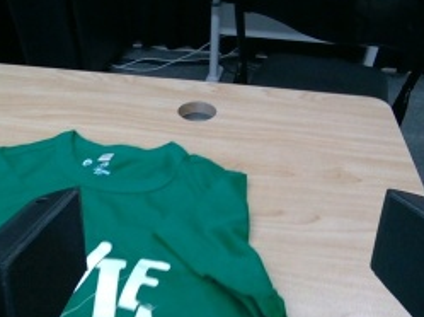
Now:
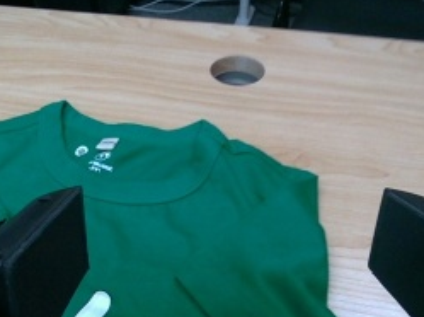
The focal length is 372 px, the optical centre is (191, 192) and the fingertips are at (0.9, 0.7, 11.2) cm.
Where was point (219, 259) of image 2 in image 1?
[181, 221]
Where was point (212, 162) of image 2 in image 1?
[177, 168]
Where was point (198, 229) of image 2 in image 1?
[167, 206]
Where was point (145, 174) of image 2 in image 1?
[132, 175]
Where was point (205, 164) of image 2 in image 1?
[172, 169]
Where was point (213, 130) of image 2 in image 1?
[179, 148]
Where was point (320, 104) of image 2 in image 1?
[254, 133]
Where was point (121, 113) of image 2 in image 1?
[114, 139]
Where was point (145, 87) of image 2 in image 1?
[131, 122]
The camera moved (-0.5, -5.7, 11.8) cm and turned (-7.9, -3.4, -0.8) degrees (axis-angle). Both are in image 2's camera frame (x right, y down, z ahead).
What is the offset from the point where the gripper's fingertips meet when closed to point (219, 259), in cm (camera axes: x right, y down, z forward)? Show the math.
Same point in image 1: (181, 221)
Lens distortion: small
Corrected for the turn = (181, 221) rotated by (7.9, 3.4, 0.8) degrees = (203, 170)
Disparity in y = 170 - 259 = -89 px
Pixels from centre = 170 - 192 = -22 px
Depth = (focal length * move down - pixels from centre * move ahead) / disparity = (372 * (-5.7) - (-22) * 11.8) / (-89) = (-2120.4 - (-259.6)) / (-89) = -1860.8 / (-89) = 20.9 cm
Right of the camera = (x - centre x) * depth / focal length = (219 - 191) * 20.9 / 372 = 1.6 cm
Down from the camera = (y - centre y) * depth / focal length = (259 - 192) * 20.9 / 372 = 3.8 cm
From the fingertips = (right, down, depth) - fingertips = (1.6, 3.8, 20.9) - (0.9, 0.7, 11.2) = (0.7, 3.1, 9.7) cm
If I closed now, would that point be between the fingertips? no
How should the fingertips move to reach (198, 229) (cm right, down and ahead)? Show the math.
Same point in image 1: (167, 206)
Lens distortion: small
Corrected for the turn = (167, 206) rotated by (7.9, 3.4, 0.8) degrees = (189, 154)
Disparity in y = 154 - 229 = -75 px
Pixels from centre = 154 - 192 = -38 px
Depth = (focal length * move down - pixels from centre * move ahead) / disparity = (372 * (-5.7) - (-38) * 11.8) / (-75) = (-2120.4 - (-448.4)) / (-75) = -1672 / (-75) = 22.3 cm
Right of the camera = (x - centre x) * depth / focal length = (198 - 191) * 22.3 / 372 = 0.4 cm
Down from the camera = (y - centre y) * depth / focal length = (229 - 192) * 22.3 / 372 = 2.2 cm
From the fingertips = (right, down, depth) - fingertips = (0.4, 2.2, 22.3) - (0.9, 0.7, 11.2) = (-0.5, 1.5, 11.1) cm
If I closed now, would that point be between the fingertips? no
